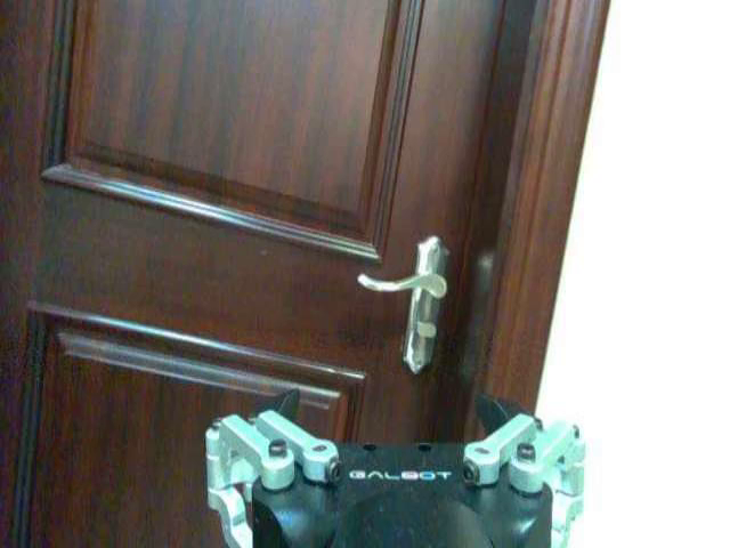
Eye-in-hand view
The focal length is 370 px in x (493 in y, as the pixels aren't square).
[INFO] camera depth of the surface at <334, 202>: 0.520 m
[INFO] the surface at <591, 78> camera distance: 0.422 m
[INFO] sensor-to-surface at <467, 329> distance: 0.500 m
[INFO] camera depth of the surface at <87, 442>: 0.513 m
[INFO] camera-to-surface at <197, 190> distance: 0.500 m
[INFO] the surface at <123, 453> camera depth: 0.519 m
